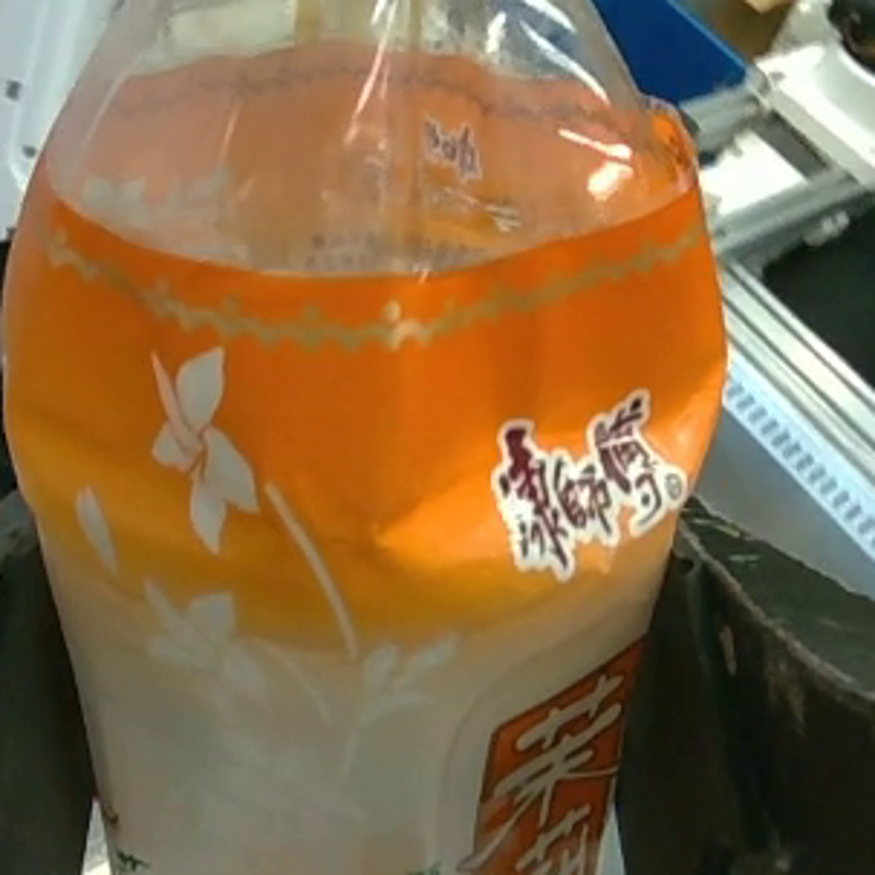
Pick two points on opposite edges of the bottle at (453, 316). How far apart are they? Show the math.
Actual span: about 6.3 cm
Endpoints: (8, 405), (710, 265)
Apparent span = sqrt((710 - 8)^2 + (405 - 265)^2) = 716 px
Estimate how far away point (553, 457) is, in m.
0.09
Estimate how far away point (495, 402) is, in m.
0.09
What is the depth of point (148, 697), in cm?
10.1
